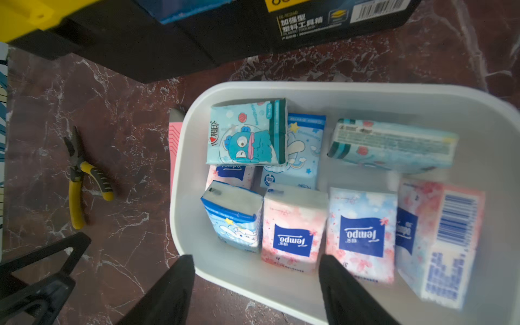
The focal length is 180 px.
**Determine the physical width of the light-blue tissue pack seen at (407, 149).**
3.5 centimetres

**What would you say the width of the light blue cartoon pack seen at (248, 127) is?**
7.1 centimetres

**Compare the light-blue tissue pack seen at (407, 149) with the long pink utility knife seen at (176, 114): which one is closer to the camera?**
The light-blue tissue pack

**How much distance separates the camera from the white storage box seen at (463, 111)?**
11.4 centimetres

**what's the real distance the long pink utility knife seen at (176, 114) to the white storage box seen at (463, 111)**
26.8 centimetres

